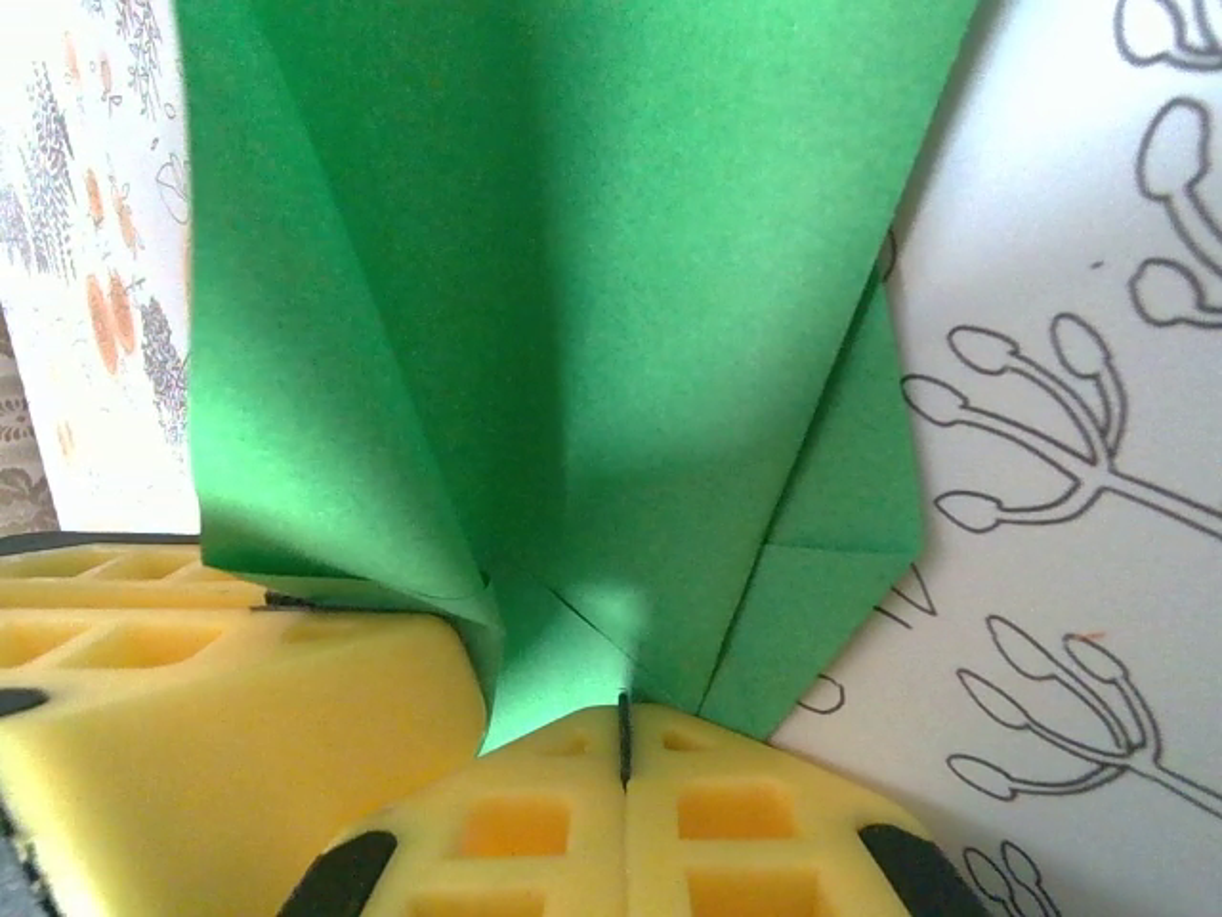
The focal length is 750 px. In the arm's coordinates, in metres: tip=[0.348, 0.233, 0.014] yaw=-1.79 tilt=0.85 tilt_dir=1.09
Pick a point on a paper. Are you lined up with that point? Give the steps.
Paper: at (571, 287)
Going straight down, the gripper lands at: (640, 733)
Error right in the picture ≈ 0.000 m
Error up in the picture ≈ 0.055 m
Picture right, in the arm's axes = (cos(yaw), sin(yaw)) = (cos(-1.79), sin(-1.79)) = (-0.217, -0.976)
Picture up, in the arm's axes = (-sin(yaw), cos(yaw)) = (0.976, -0.217)
Move = error right × picture right + error up × picture up = 0.000 × (-0.217, -0.976) + 0.055 × (0.976, -0.217) = (0.054, -0.012) m
New position = tip + move = (0.348, 0.233) + (0.054, -0.012) = (0.402, 0.221) m
Length of the move = √(0.054² + (-0.012)²) = 0.055 m
Lined up (within 0.02 m)? 0.055 ≥ 0.02, so no
